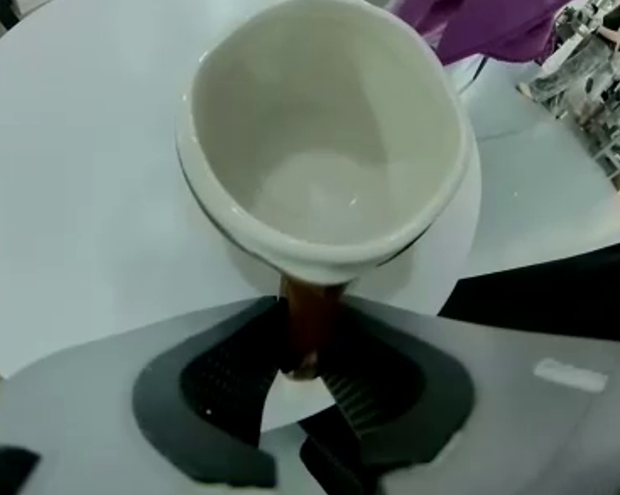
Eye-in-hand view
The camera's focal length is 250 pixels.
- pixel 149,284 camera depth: 11 cm
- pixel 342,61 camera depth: 9 cm
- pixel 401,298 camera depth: 15 cm
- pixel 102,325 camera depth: 10 cm
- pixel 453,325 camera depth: 8 cm
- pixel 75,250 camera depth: 11 cm
